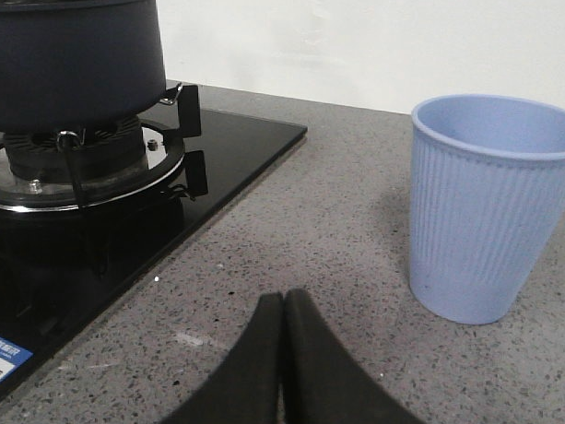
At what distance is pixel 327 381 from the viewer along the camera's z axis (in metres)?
0.07

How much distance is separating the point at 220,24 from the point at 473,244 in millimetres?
482

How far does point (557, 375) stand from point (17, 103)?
0.35 metres

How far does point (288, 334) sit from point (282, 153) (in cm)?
35.2

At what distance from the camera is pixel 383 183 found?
38.9 centimetres

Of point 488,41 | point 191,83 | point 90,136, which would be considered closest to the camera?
point 90,136

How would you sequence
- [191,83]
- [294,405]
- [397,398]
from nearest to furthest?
1. [294,405]
2. [397,398]
3. [191,83]

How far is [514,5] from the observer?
444 millimetres

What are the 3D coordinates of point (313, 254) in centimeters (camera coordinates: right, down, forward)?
(2.1, 2.9, 30.1)

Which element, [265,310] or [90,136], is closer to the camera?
[265,310]

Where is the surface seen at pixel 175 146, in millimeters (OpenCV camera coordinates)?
(-99, -61, 417)

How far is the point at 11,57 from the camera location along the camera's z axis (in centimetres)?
28.0

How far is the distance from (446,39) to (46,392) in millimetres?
474

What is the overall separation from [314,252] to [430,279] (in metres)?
0.09

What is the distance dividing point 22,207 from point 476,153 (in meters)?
0.30

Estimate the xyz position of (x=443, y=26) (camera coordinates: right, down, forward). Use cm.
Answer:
(17.2, -19.8, 47.7)

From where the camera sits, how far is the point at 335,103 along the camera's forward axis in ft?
1.86

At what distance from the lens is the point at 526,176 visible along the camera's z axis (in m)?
0.18

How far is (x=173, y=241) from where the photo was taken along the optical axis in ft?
0.99

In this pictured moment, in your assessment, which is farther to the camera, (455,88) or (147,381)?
(455,88)

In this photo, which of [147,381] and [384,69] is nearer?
[147,381]

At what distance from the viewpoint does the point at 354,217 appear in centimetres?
34.1

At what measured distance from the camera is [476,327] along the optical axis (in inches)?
9.64
